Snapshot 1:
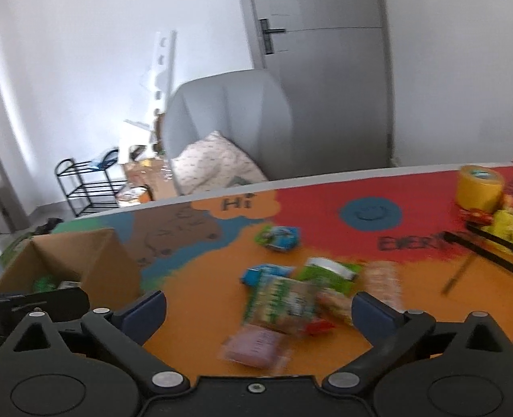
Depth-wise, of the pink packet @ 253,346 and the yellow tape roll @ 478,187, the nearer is the pink packet.
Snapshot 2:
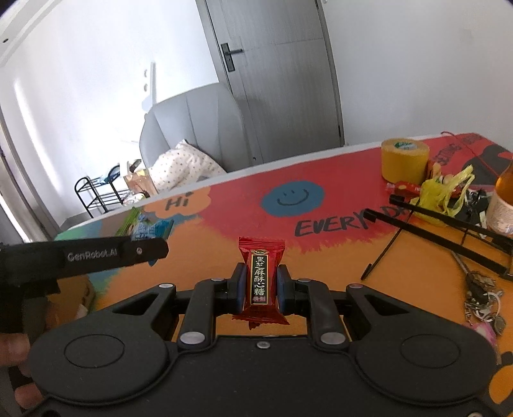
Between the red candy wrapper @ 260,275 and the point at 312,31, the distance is 191 centimetres.
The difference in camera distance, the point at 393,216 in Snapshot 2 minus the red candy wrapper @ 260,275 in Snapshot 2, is 16 centimetres.
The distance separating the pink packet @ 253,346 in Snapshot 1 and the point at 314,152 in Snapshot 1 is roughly 191 centimetres.
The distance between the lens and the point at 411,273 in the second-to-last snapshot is 31 centimetres.
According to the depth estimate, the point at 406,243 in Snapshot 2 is 24 centimetres from the camera.
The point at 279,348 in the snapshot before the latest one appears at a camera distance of 25 centimetres.
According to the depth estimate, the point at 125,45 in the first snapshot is 169 centimetres from the camera.
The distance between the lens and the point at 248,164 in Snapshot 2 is 92 centimetres.
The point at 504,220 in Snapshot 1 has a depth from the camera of 30 centimetres.
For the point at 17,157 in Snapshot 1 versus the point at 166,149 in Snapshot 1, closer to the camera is the point at 166,149 in Snapshot 1.
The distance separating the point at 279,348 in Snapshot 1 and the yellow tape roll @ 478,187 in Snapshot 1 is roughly 37 centimetres.
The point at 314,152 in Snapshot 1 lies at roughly 204 centimetres from the camera.
